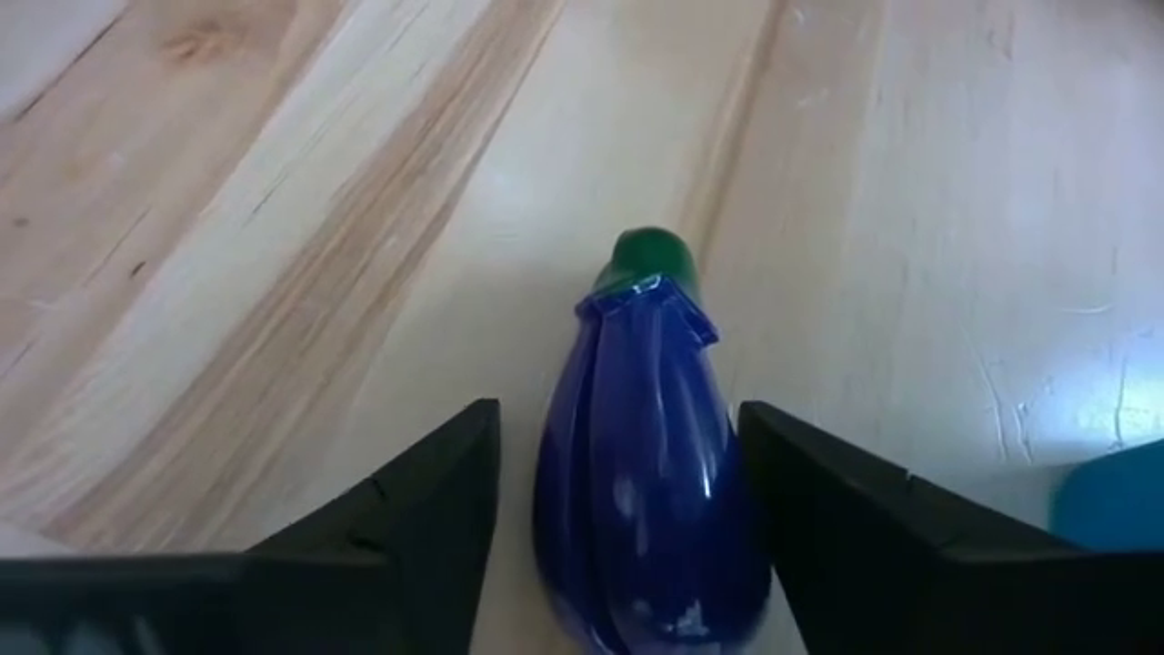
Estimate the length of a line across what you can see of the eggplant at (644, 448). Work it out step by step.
Actual size ≈ 3.1 cm
Endpoints: (538, 467), (733, 433)
Apparent size = √((733 - 538)² + (467 - 433)²) = 198 px
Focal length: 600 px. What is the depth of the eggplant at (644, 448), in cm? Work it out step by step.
Distance = focal length × actual size / apparent size = 600 × 3.1 / 198 = 9.4 cm
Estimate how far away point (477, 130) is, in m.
0.134
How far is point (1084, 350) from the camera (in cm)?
14.7
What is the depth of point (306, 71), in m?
0.131
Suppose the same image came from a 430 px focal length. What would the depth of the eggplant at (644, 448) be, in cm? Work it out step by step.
Distance = focal length × actual size / apparent size = 430 × 3.1 / 198 = 6.7 cm
